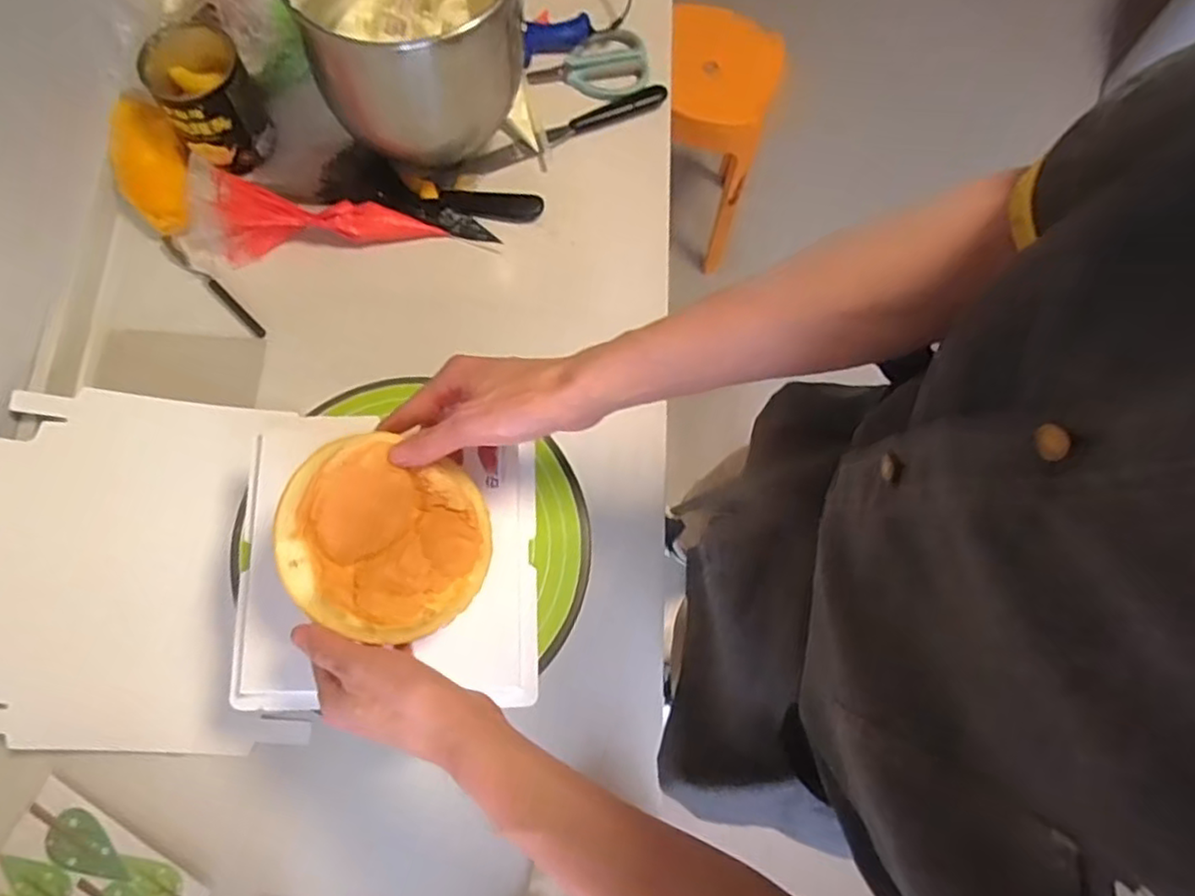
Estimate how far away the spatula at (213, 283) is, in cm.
75.3
